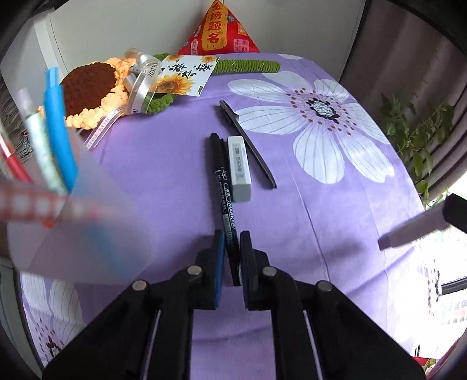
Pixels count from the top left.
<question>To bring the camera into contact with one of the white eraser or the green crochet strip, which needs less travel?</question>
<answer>The white eraser</answer>
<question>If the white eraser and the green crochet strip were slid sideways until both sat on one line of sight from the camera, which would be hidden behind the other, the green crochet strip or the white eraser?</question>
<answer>The green crochet strip</answer>
